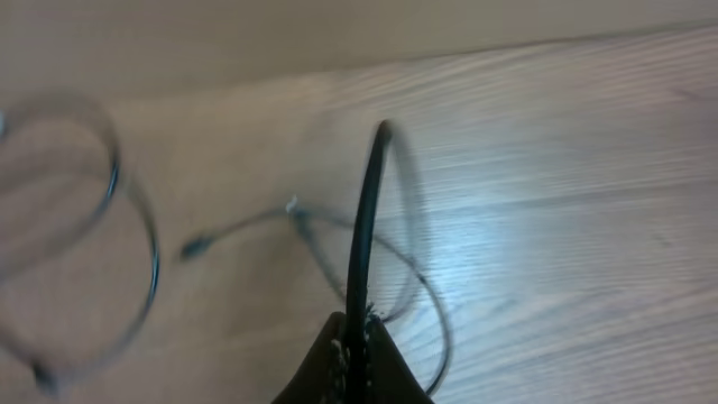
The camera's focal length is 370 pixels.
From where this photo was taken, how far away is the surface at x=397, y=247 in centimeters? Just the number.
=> 35.4
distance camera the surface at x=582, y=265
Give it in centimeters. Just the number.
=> 34.6
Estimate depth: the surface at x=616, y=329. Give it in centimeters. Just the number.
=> 33.5
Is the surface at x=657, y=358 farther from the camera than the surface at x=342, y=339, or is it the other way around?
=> surface at x=657, y=358
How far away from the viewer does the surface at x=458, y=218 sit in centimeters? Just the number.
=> 35.7
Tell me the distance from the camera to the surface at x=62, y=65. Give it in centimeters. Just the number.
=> 34.5
